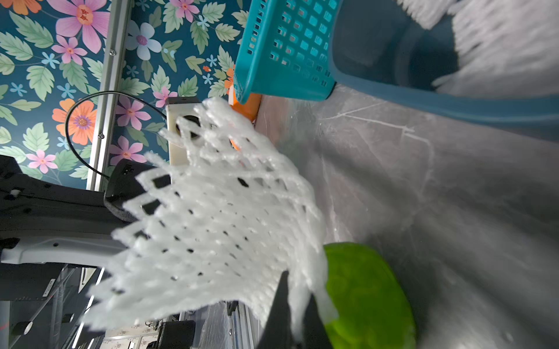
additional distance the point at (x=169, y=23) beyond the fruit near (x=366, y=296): 44.9 centimeters
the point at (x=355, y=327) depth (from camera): 9.2 centimeters
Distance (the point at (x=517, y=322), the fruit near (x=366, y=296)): 5.9 centimeters
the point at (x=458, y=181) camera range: 11.0 centimeters
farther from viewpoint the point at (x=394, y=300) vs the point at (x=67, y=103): The point at (x=67, y=103)
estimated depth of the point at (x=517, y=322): 8.2 centimeters
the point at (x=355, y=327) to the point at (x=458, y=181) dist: 9.2 centimeters
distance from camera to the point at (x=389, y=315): 10.0 centimeters
